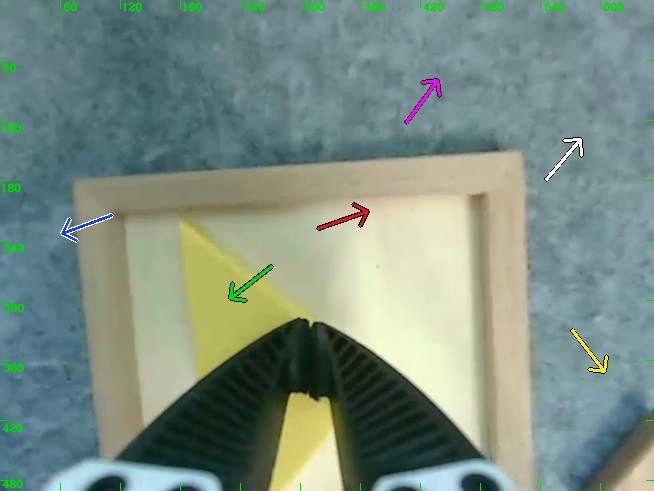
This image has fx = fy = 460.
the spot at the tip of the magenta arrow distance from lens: 12.2 centimeters
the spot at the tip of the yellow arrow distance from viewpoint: 12.4 centimeters
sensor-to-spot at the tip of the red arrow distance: 12.6 centimeters
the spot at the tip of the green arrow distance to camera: 12.8 centimeters
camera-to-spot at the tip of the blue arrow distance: 13.5 centimeters
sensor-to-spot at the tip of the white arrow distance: 12.0 centimeters
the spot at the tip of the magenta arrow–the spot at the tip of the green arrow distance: 8.1 centimeters
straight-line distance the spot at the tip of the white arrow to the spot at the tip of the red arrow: 5.8 centimeters
